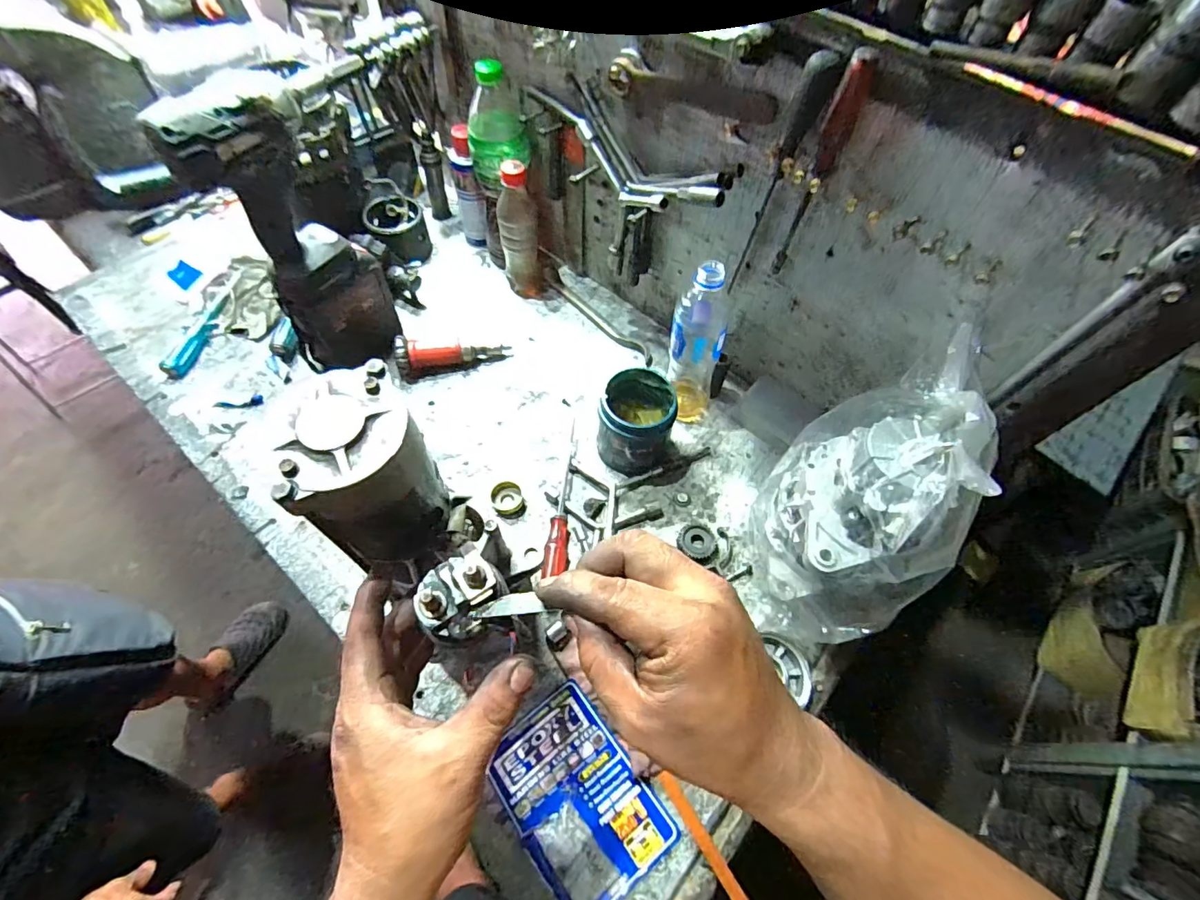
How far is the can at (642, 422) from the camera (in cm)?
61.3
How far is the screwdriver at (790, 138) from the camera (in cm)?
49.9
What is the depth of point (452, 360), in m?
0.68
